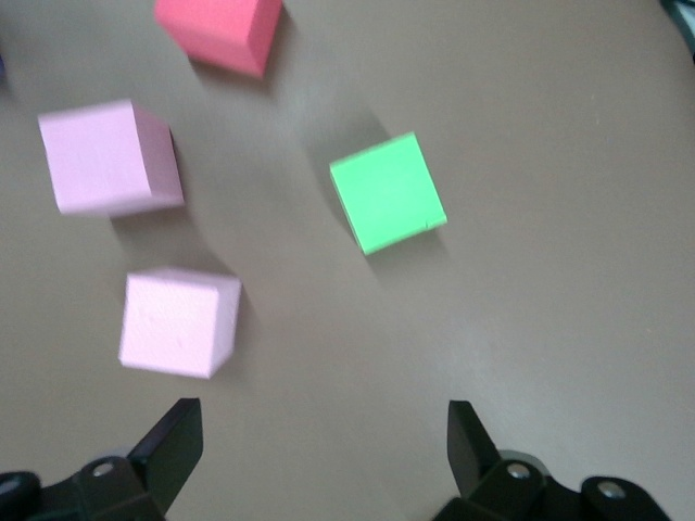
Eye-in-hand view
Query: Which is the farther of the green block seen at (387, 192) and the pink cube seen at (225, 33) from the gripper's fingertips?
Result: pink cube
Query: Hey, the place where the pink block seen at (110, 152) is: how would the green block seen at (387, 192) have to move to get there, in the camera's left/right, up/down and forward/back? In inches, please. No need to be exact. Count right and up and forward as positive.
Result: [-7, 1, 0]
